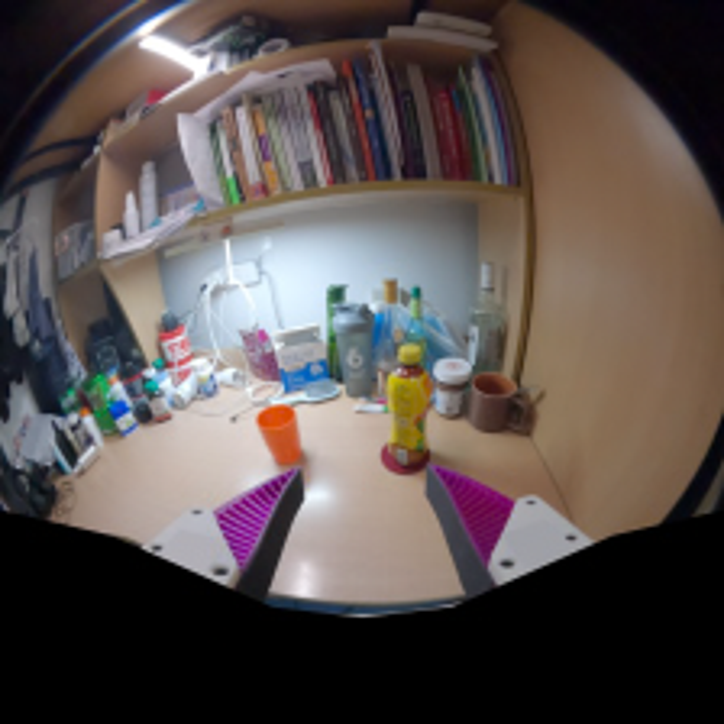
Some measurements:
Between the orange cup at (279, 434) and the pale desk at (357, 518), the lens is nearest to the pale desk.
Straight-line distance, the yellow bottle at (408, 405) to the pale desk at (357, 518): 19.2 centimetres.
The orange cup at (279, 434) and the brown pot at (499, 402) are 40.9 centimetres apart.
